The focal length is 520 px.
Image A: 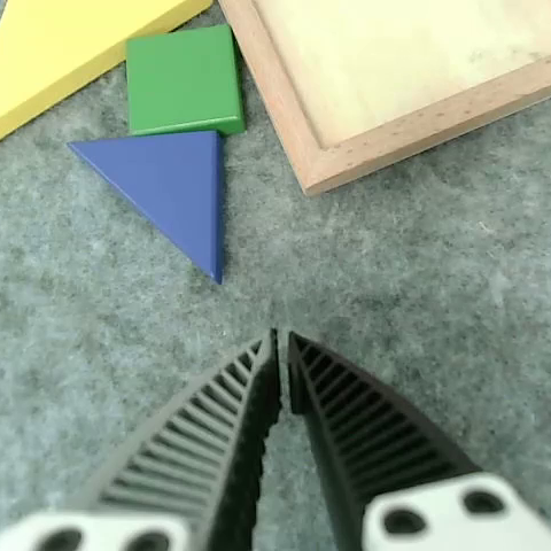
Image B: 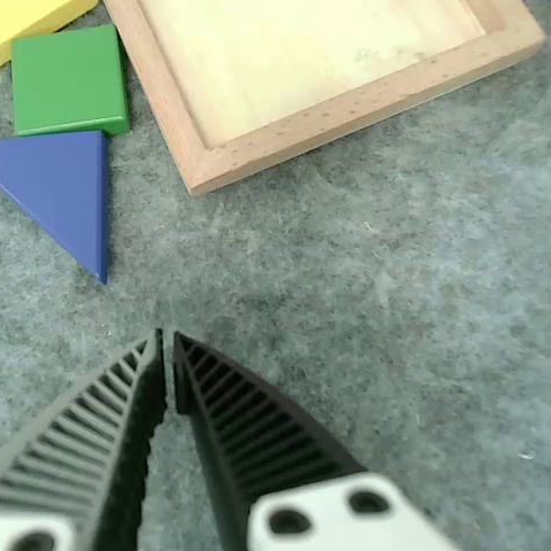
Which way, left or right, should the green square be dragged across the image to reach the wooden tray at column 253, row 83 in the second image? Right
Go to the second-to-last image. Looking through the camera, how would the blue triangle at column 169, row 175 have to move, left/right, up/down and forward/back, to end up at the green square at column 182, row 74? 0.1 inches right / 1.2 inches up / 0.3 inches forward
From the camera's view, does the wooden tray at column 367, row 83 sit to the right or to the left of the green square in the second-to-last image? Right
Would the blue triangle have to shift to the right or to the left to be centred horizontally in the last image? Right
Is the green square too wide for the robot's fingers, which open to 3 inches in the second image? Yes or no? No
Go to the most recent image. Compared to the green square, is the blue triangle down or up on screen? Down
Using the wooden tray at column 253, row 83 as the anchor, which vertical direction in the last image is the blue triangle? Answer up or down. Down
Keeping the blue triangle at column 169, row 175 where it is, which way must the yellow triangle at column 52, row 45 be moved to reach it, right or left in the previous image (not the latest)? Right
